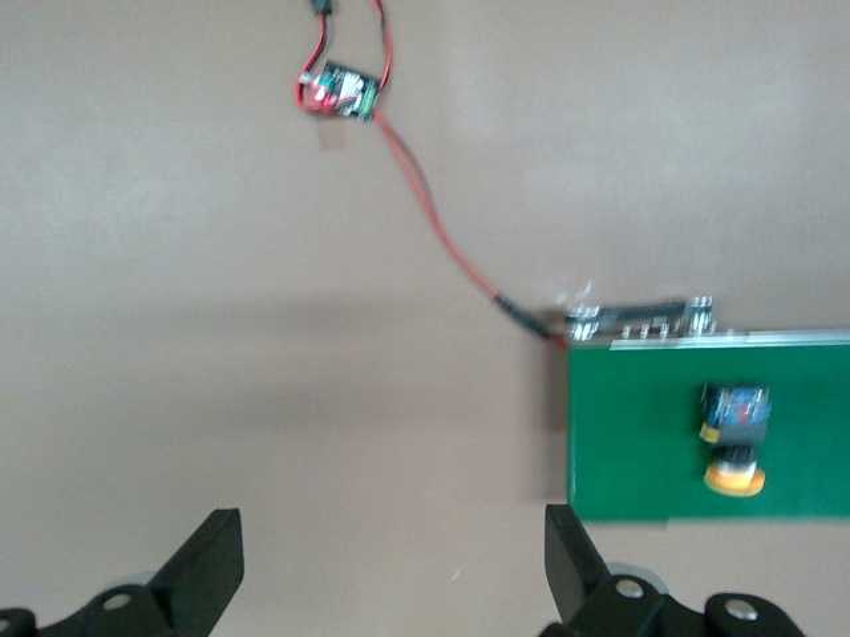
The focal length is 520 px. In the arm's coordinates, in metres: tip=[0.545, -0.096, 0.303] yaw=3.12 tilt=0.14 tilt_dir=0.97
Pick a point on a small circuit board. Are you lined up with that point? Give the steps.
Small circuit board: pixel (343, 89)
Going straight down, the gripper lands at: (444, 322)
Offset right in the image: about -0.080 m
Offset up in the image: about 0.199 m
Image right, in the arm's axes = (cos(yaw), sin(yaw)) = (cos(3.12), sin(3.12)) = (-1.000, 0.022)
Image up, in the arm's axes = (-sin(yaw), cos(yaw)) = (-0.022, -1.000)
Move = offset right * image right + offset up * image up = -0.080 * (-1.000, 0.022) + 0.199 * (-0.022, -1.000) = (0.076, -0.201) m
New position = tip + move = (0.545, -0.096) + (0.076, -0.201) = (0.621, -0.297) m
Distance to move = sqrt(0.076^2 + (-0.201)^2) = 0.215 m
Lined up (within 0.02 m)? 0.215 >= 0.02, so no
